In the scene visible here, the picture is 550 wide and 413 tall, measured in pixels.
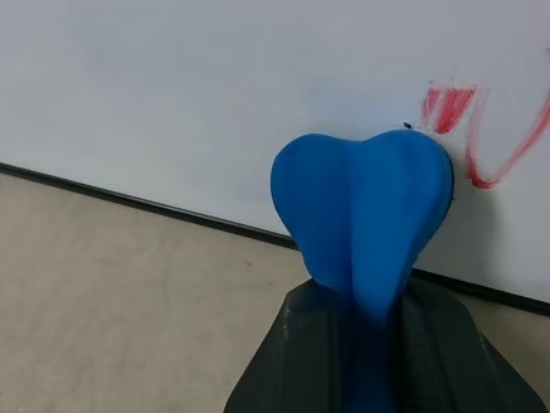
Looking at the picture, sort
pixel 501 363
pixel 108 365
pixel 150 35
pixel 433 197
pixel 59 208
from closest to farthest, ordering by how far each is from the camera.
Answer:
pixel 501 363 < pixel 433 197 < pixel 150 35 < pixel 108 365 < pixel 59 208

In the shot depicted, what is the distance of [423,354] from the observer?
0.07m

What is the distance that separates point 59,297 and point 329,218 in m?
0.09

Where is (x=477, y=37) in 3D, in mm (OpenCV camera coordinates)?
(35, -29, 84)

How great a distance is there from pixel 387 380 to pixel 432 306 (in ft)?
0.06

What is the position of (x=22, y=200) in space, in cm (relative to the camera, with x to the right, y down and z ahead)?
(-7.8, -0.2, 15.8)

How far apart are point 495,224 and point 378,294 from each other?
3.5 cm

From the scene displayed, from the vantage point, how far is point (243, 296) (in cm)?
13.1

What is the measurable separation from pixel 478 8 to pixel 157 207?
0.10 m

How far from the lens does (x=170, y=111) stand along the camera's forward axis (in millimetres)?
122

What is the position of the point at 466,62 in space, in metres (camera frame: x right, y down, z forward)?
(0.034, -0.025, 0.087)

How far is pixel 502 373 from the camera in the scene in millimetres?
64

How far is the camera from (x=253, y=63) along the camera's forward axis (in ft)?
0.34

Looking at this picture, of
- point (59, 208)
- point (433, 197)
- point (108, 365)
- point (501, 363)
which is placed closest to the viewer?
point (501, 363)

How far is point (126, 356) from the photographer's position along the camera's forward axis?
0.428 feet

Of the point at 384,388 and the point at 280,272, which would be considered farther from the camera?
the point at 280,272

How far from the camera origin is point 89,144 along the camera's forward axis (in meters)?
0.14

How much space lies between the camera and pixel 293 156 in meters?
0.10

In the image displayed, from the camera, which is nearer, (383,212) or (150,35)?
(383,212)

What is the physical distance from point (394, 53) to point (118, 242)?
0.308ft

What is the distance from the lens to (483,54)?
0.09m

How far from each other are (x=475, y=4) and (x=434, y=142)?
0.98 inches
